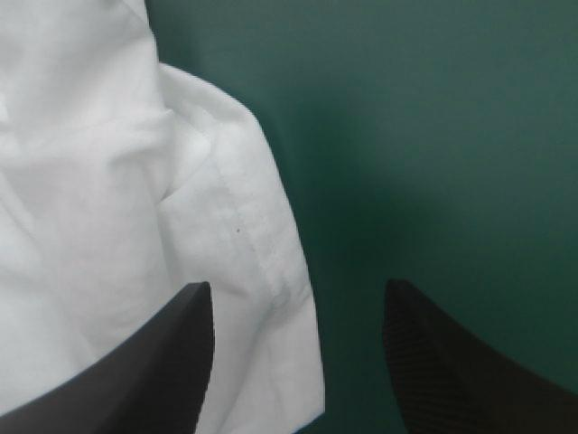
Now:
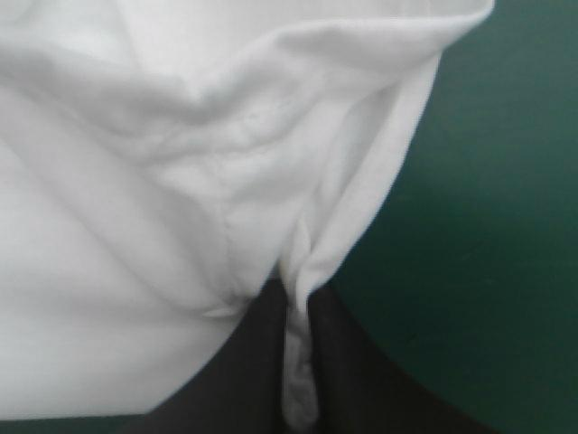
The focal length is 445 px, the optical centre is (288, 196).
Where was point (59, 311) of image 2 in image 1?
out of view
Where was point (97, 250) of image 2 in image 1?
out of view
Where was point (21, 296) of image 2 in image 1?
out of view
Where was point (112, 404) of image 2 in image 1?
out of view
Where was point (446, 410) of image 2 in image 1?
on the gripper
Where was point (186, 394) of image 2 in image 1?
on the gripper
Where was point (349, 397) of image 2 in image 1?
on the gripper
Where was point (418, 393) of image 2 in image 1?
on the gripper
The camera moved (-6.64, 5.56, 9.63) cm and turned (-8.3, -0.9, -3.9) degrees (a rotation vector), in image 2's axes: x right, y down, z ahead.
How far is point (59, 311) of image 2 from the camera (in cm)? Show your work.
In image 1: out of view, so can't triangulate
Depth ≈ 12.1 cm
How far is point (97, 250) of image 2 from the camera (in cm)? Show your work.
In image 1: out of view, so can't triangulate
Depth ≈ 11.8 cm
